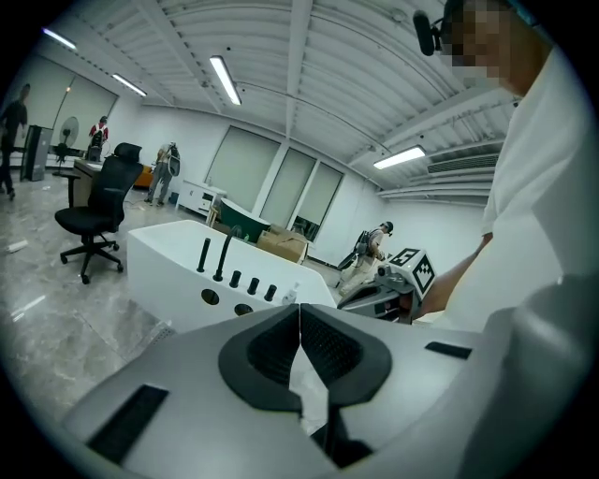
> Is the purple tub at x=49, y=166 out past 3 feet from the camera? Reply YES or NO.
No purple tub in view, so I can't say.
